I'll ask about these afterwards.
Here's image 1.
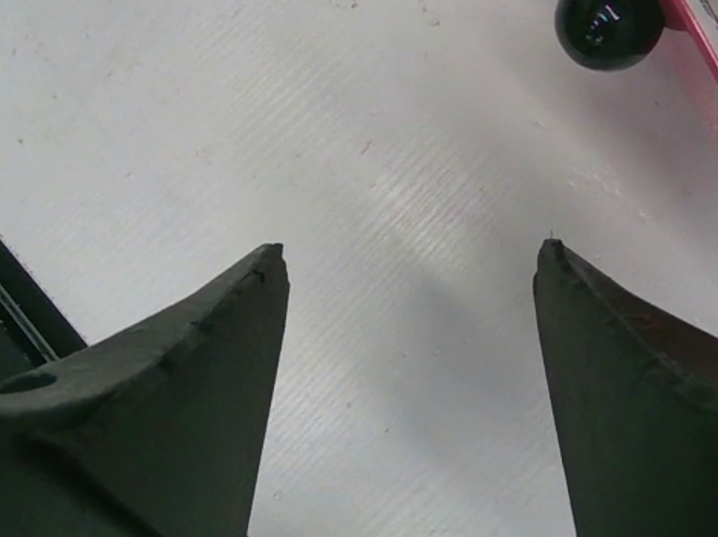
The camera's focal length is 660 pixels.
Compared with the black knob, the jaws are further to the left in the image.
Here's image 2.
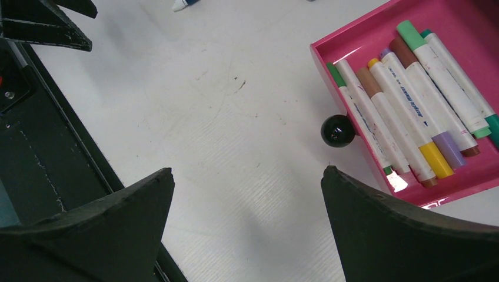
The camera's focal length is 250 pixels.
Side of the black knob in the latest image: right.
